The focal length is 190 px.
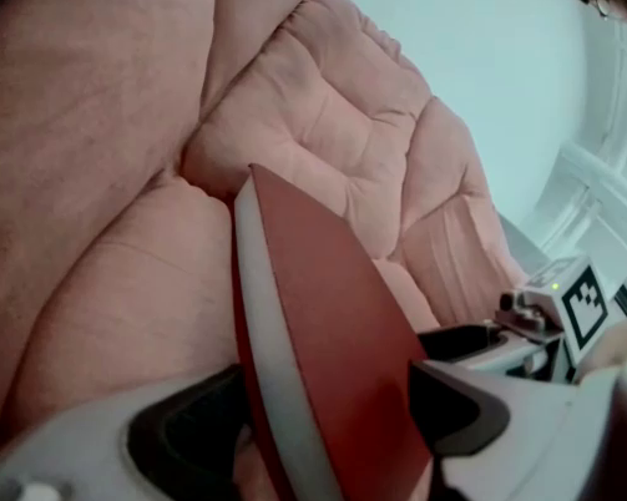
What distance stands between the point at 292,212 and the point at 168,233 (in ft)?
0.270

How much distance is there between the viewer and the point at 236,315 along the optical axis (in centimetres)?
10.0

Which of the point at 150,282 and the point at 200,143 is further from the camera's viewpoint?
the point at 200,143

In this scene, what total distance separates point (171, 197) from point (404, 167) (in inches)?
15.84

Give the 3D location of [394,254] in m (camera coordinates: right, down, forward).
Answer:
(0.152, 0.006, 0.334)

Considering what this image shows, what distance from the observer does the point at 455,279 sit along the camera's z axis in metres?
0.234

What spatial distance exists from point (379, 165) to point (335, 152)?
0.282ft

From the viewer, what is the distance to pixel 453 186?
1.063 ft

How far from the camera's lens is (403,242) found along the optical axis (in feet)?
1.108

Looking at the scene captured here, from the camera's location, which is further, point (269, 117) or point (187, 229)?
point (269, 117)

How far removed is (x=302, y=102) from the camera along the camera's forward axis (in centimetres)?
24.1

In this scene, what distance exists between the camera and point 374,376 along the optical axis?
8.1 centimetres

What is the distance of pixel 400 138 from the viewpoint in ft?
1.154

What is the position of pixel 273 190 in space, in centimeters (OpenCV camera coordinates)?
(-3.1, -4.8, 14.5)

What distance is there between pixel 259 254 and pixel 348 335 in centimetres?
6.5

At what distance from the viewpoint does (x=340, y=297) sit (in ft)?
0.352

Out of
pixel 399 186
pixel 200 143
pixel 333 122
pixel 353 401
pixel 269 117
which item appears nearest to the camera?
pixel 353 401

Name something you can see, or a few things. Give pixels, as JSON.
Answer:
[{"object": "pink padded seat", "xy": [105, 208]}]
